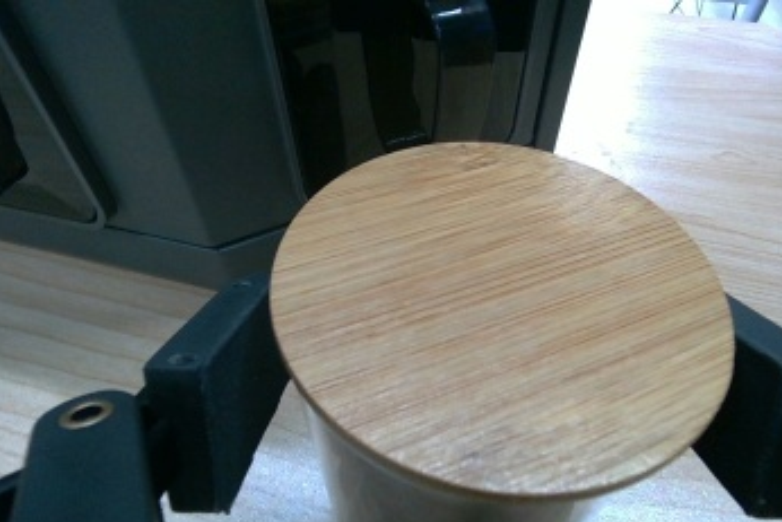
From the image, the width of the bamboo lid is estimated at 0.05 m.
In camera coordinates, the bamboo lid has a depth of 0.05 m.
